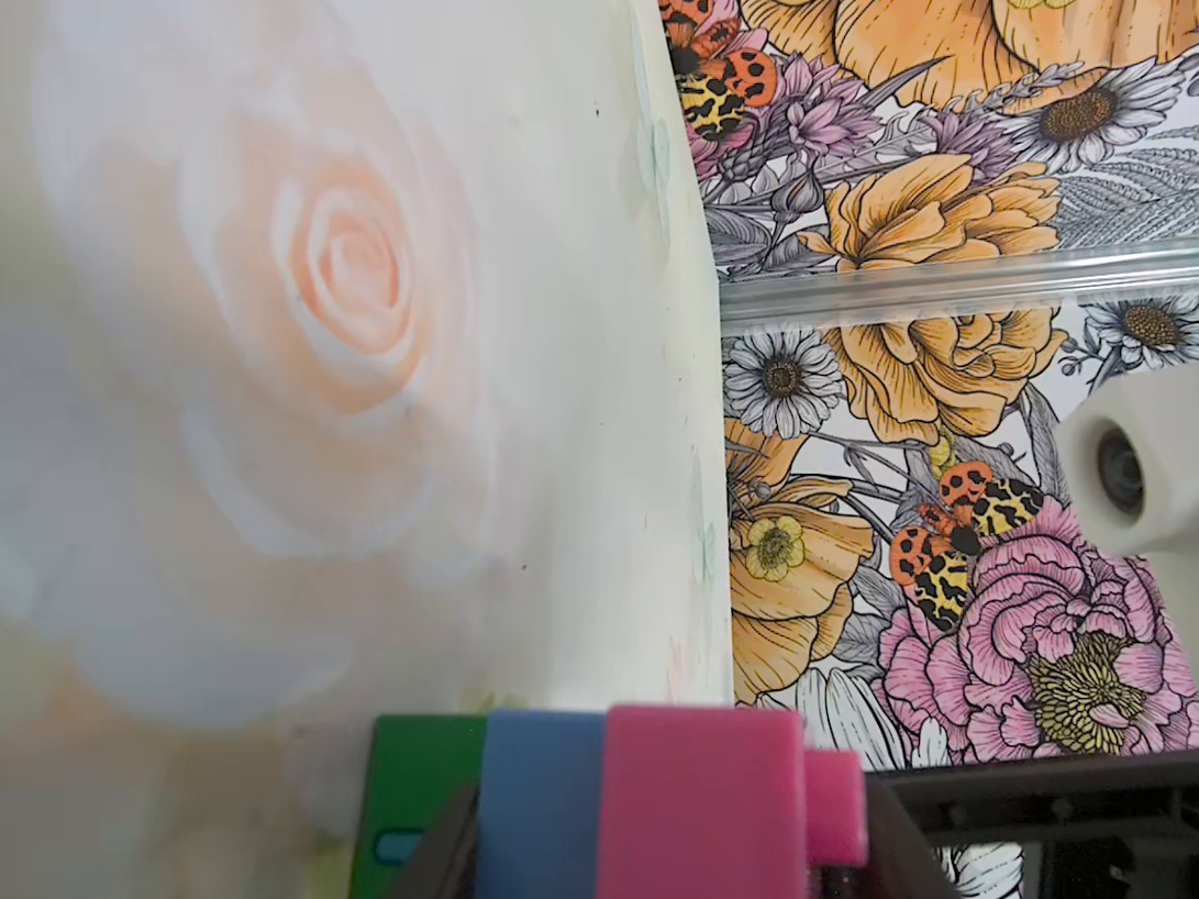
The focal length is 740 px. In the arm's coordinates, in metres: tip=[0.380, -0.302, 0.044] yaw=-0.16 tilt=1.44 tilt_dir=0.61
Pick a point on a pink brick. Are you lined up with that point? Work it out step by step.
Pink brick: pixel (707, 891)
Where the gripper would land if lowered vertically: (438, 819)
Gap right in the picture ≈ -0.034 m, after correcting for the viewing angle (in raw pixels, the point is right of the landing spot)
Gap up in the picture ≈ 0.002 m
Picture right, in the arm's axes = (cos(yaw), sin(yaw)) = (cos(-0.16), sin(-0.16)) = (0.987, -0.159)
Picture up, in the arm's axes = (-sin(yaw), cos(yaw)) = (0.159, 0.987)
Move = gap right × picture right + gap up × picture up = -0.034 × (0.987, -0.159) + 0.002 × (0.159, 0.987) = (-0.033, 0.007) m
New position = tip + move = (0.380, -0.302) + (-0.033, 0.007) = (0.347, -0.295) m
Length of the move = √((-0.033)² + 0.007²) = 0.034 m
Lined up (within 0.02 m)? 0.034 ≥ 0.02, so no
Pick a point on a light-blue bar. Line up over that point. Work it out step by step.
Light-blue bar: pixel (535, 856)
Where the gripper would land if lowered vertically: (438, 819)
Gap right in the picture ≈ -0.024 m, after correcting for the viewing angle (in raw pixels, the point is right of the landing spot)
Gap up in the picture ≈ 0.001 m
Picture right, in the arm's axes = (cos(yaw), sin(yaw)) = (cos(-0.16), sin(-0.16)) = (0.987, -0.159)
Picture up, in the arm's axes = (-sin(yaw), cos(yaw)) = (0.159, 0.987)
Move = gap right × picture right + gap up × picture up = -0.024 × (0.987, -0.159) + 0.001 × (0.159, 0.987) = (-0.024, 0.005) m
New position = tip + move = (0.380, -0.302) + (-0.024, 0.005) = (0.356, -0.297) m
Length of the move = √((-0.024)² + 0.005²) = 0.025 m
Lined up to begin with (within 0.02 m)? 0.025 ≥ 0.02, so no
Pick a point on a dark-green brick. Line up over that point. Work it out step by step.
Dark-green brick: pixel (420, 777)
Where the gripper would land if lowered vertically: (438, 819)
Gap right in the picture ≈ -0.003 m
Gap up in the picture ≈ 0.005 m
Picture right, in the arm's axes = (cos(yaw), sin(yaw)) = (cos(-0.16), sin(-0.16)) = (0.987, -0.159)
Picture up, in the arm's axes = (-sin(yaw), cos(yaw)) = (0.159, 0.987)
Move = gap right × picture right + gap up × picture up = -0.003 × (0.987, -0.159) + 0.005 × (0.159, 0.987) = (-0.002, 0.005) m
New position = tip + move = (0.380, -0.302) + (-0.002, 0.005) = (0.378, -0.297) m
Length of the move = √((-0.002)² + 0.005²) = 0.005 m
Lined up to begin with (within 0.02 m)? 0.005 < 0.02, so yes
